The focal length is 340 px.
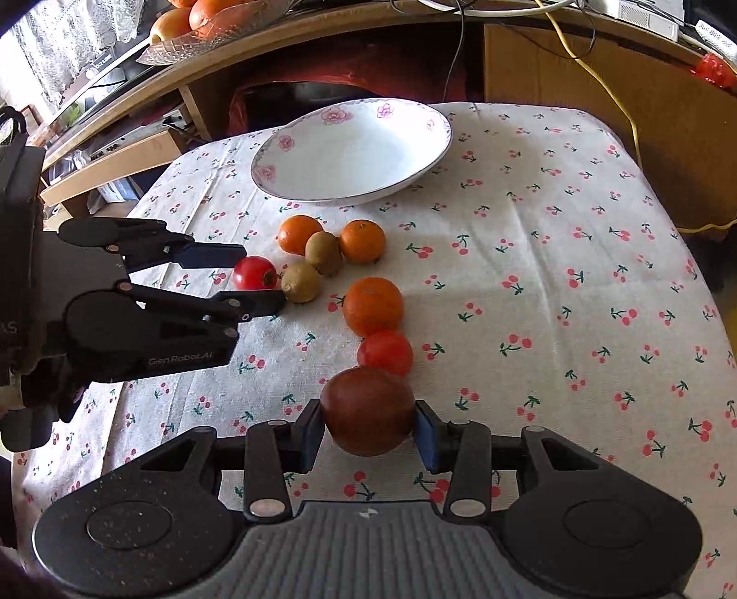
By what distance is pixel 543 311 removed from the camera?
0.18m

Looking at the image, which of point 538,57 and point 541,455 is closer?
point 541,455

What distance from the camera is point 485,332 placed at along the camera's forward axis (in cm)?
18.7

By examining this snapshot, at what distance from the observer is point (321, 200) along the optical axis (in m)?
0.23

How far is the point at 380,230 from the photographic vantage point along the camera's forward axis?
22.3 centimetres

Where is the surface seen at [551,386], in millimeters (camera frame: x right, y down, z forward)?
(96, 33, 161)

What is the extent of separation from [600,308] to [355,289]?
0.494ft

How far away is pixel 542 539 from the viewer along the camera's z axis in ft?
0.14

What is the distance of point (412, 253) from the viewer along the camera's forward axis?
228 millimetres

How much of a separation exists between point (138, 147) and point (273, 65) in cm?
24.8

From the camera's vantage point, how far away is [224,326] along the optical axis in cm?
16.2

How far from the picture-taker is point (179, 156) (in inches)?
15.80

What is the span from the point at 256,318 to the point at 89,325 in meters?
0.12

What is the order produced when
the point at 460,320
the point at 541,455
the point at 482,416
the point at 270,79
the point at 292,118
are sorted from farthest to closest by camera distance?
the point at 292,118 → the point at 270,79 → the point at 460,320 → the point at 482,416 → the point at 541,455

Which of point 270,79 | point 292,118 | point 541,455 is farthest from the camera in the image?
point 292,118

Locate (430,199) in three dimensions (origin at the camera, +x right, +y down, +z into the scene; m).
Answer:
(0.048, -0.099, 0.255)

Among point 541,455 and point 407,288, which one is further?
point 407,288

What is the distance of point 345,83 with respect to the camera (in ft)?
1.17

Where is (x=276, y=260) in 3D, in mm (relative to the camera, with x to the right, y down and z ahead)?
(-72, -49, 250)

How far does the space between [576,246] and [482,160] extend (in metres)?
0.12

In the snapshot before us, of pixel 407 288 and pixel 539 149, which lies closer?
pixel 407 288

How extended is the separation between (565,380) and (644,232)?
0.496 ft

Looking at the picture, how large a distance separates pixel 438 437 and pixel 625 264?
192 millimetres
